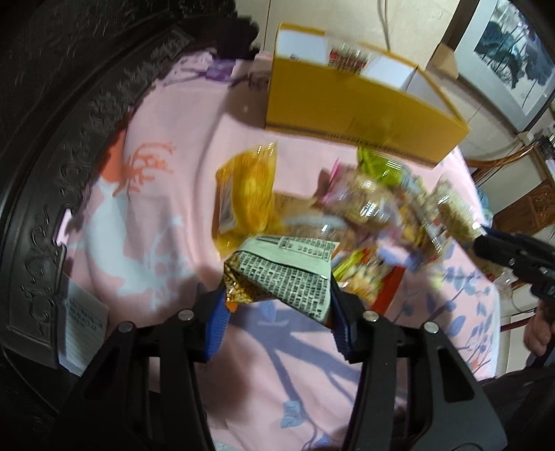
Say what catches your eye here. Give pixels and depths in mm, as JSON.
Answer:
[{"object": "small grey-printed foil packet", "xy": [288, 278], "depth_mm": 100}]

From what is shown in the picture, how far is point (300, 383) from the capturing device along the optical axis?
6.44 inches

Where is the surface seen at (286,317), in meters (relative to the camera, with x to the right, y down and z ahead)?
(0.009, 0.094, 0.193)

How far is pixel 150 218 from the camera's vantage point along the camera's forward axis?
20.0 centimetres

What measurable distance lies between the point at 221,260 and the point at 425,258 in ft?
0.844

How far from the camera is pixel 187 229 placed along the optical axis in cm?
20.6

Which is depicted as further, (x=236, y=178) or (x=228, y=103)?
(x=228, y=103)

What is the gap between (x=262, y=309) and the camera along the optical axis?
0.194 m

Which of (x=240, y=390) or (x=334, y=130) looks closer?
(x=240, y=390)

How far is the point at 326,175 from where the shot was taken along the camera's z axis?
272mm

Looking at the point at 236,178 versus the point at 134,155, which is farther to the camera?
the point at 134,155

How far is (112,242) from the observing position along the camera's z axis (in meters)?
0.191

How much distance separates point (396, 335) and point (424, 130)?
312 millimetres

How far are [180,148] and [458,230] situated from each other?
0.327 metres

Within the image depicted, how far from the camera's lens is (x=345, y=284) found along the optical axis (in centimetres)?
19.7

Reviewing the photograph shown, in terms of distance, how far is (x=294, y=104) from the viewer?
0.242 metres

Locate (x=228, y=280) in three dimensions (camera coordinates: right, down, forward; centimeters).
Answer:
(-2.5, 3.0, 10.4)

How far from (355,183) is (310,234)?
75mm
